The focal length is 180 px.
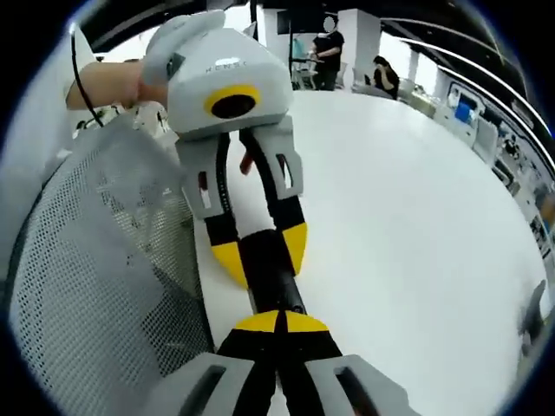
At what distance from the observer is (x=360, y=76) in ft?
6.624

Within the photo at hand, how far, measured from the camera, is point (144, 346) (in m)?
0.116

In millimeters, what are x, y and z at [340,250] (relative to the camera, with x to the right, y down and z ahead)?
(64, 31, 179)

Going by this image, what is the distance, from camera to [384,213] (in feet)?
0.684

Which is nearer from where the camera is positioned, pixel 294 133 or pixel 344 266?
pixel 344 266

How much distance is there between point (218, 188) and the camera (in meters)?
0.129

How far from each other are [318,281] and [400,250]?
105 mm

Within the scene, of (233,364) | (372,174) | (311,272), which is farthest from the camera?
(372,174)

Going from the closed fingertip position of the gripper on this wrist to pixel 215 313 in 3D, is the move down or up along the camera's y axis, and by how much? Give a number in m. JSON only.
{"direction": "down", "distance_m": 0.027}

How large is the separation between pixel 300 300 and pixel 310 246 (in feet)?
0.205

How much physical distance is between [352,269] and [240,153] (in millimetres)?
255

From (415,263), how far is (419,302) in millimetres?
47

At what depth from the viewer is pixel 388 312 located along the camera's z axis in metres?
0.134

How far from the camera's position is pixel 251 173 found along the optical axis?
26.2 centimetres

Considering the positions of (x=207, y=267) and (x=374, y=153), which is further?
(x=374, y=153)

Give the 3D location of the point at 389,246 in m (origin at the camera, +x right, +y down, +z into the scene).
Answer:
(0.126, 0.029, 0.179)

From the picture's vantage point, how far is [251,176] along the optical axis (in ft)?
0.847

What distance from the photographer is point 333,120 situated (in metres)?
0.411

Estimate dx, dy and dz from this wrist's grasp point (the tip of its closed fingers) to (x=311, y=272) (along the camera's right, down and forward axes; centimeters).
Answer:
(2.0, -0.7, 3.8)

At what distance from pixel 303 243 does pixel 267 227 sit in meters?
0.058

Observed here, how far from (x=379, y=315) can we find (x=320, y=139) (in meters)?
0.316

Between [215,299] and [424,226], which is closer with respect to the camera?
[215,299]

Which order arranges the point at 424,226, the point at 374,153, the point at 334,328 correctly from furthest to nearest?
1. the point at 374,153
2. the point at 424,226
3. the point at 334,328

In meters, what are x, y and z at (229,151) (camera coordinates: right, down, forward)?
(-0.090, -0.128, 0.310)

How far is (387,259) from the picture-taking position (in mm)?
169

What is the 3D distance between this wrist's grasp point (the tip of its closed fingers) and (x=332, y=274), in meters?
0.054

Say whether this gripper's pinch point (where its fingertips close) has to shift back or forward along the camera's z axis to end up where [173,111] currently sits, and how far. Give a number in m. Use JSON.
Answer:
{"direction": "back", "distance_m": 0.060}
